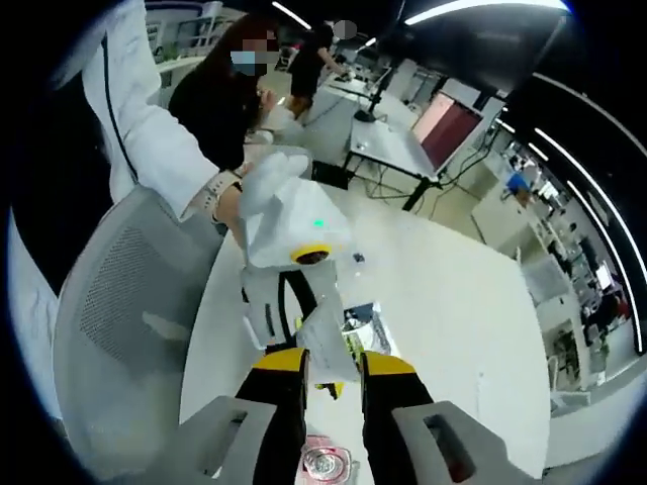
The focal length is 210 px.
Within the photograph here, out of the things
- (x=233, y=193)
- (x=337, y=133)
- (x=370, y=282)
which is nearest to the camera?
(x=233, y=193)

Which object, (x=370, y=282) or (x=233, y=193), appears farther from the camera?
(x=370, y=282)

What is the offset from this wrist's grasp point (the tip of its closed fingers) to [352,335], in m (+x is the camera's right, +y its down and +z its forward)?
(0.015, 0.083, 0.209)

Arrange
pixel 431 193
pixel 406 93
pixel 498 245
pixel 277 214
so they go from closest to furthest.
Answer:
pixel 277 214 < pixel 498 245 < pixel 431 193 < pixel 406 93

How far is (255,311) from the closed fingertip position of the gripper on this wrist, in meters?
0.079

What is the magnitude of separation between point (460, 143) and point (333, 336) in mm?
555

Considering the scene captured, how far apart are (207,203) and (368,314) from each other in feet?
1.014

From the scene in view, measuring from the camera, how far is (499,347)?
1.447 feet

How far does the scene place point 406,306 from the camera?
1.362 feet

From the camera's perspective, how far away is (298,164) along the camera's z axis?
140 millimetres

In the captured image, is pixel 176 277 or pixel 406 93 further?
pixel 406 93

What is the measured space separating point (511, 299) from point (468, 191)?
117.77 inches

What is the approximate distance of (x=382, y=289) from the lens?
0.419 metres

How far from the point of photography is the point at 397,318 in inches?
15.35

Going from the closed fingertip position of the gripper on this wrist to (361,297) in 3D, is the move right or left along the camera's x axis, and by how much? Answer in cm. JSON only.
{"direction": "right", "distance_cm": 3.5}

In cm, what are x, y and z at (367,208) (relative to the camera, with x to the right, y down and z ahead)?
(8.2, -11.8, 56.1)

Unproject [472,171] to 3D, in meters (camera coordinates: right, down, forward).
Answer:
(2.154, -1.294, 2.720)

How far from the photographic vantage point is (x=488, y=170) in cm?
245.8

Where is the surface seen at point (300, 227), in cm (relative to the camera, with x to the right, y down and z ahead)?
(-2.0, -1.4, 12.0)

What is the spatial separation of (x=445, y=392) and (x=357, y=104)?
73.00 inches

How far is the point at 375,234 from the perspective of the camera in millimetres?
508

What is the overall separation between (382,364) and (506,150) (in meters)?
5.234

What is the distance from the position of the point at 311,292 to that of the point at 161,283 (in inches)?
10.51

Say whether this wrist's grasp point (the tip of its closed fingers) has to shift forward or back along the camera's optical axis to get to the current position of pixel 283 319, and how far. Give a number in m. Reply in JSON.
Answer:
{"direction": "forward", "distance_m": 0.040}

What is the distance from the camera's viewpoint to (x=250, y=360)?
262 mm

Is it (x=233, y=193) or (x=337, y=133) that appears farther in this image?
(x=337, y=133)

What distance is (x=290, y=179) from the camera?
13.4 centimetres
